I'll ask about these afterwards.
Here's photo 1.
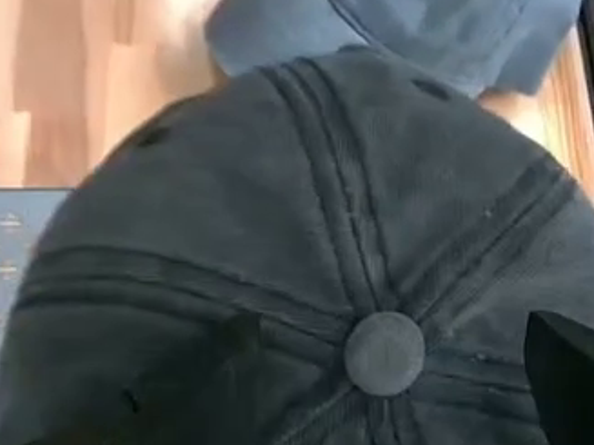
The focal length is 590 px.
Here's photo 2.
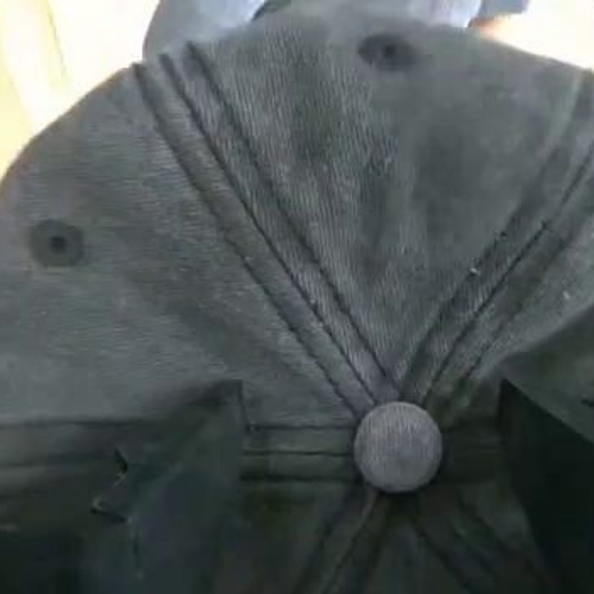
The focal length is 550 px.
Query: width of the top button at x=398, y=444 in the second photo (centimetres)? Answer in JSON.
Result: {"estimate_cm": 1.7}
